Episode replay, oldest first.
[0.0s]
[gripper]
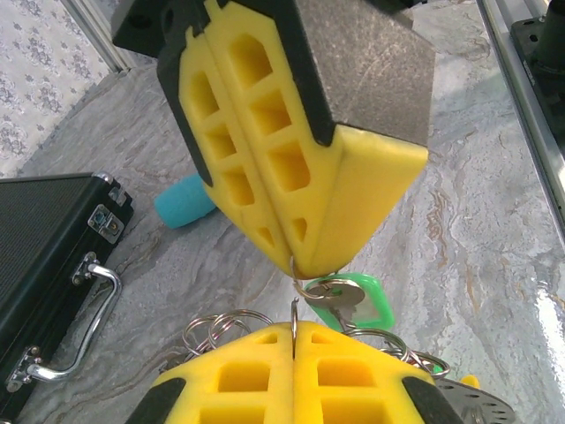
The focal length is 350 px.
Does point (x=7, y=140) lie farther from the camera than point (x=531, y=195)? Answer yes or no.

Yes.

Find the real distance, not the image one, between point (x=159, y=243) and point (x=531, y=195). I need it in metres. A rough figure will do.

About 0.35 meters.

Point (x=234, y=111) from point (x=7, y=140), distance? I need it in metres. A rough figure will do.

About 0.68 meters.

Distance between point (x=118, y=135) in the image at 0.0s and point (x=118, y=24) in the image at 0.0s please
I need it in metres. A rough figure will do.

About 0.50 meters.

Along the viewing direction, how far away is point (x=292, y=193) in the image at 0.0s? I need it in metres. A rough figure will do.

About 0.08 meters.

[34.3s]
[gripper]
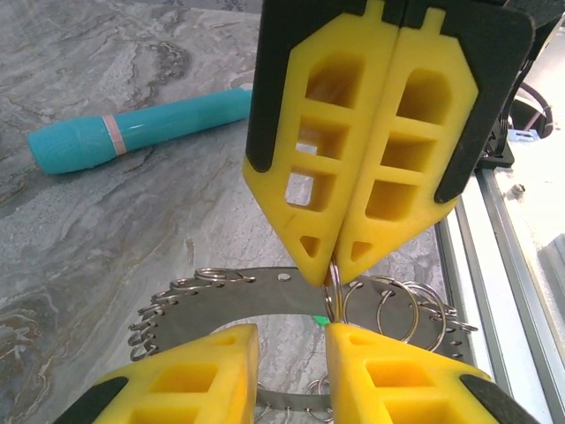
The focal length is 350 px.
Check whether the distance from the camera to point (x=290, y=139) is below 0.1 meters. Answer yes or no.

Yes.

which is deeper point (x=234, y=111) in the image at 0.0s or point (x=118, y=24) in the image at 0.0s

Point (x=118, y=24) in the image at 0.0s.

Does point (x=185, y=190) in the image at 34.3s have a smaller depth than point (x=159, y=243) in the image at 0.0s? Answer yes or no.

Yes.

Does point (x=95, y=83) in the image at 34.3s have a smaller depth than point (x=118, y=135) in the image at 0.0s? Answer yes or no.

Yes.

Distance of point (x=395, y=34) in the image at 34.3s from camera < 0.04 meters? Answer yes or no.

No.

